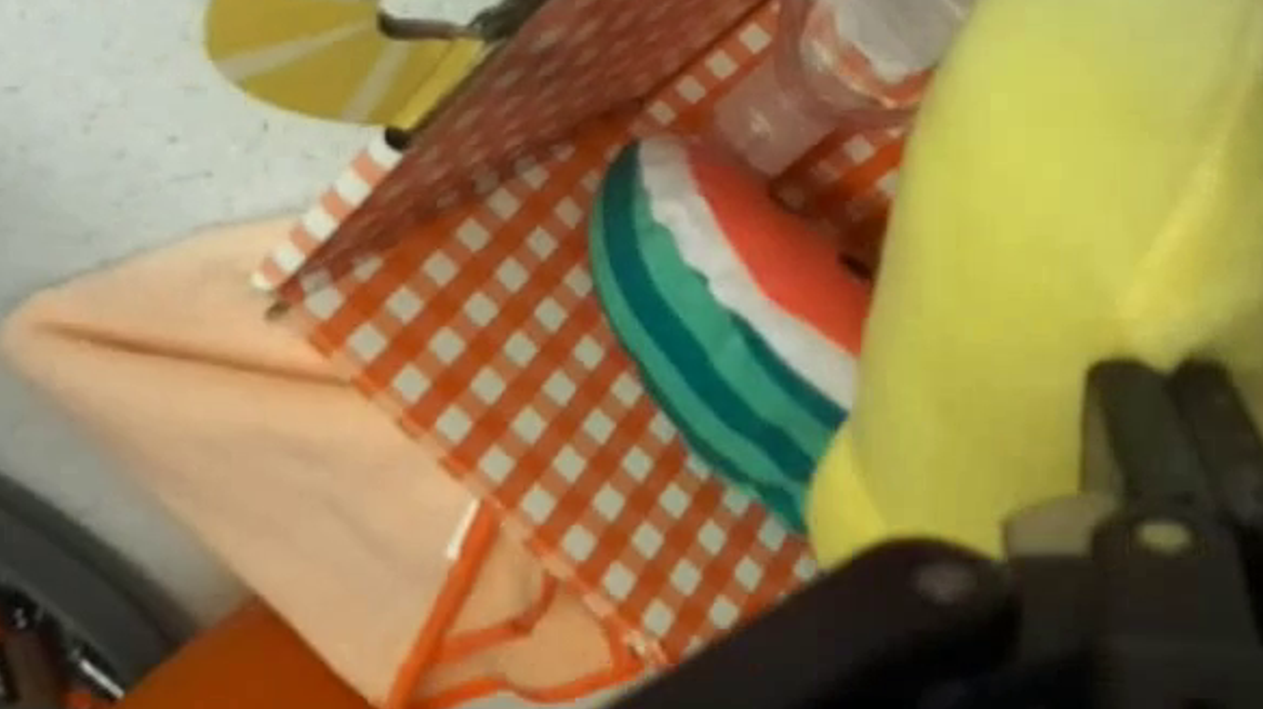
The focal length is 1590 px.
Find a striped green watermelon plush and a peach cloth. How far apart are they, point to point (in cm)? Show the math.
Striped green watermelon plush: at (732, 295), depth ≈ 28.2 cm
Peach cloth: at (213, 403), depth ≈ 42.0 cm
Offset in the image plane ≈ 15.1 cm
Depth offset = 42.0 − 28.2 = 13.8 cm
Total distance = √(offset in the image plane² + depth offset²) = √(15.1² + 13.8²) = 20.5 cm
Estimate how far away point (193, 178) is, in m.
0.399
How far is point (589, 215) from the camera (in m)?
0.308
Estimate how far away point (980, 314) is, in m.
0.172
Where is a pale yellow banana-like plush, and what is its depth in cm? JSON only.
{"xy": [1117, 204], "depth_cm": 16.2}
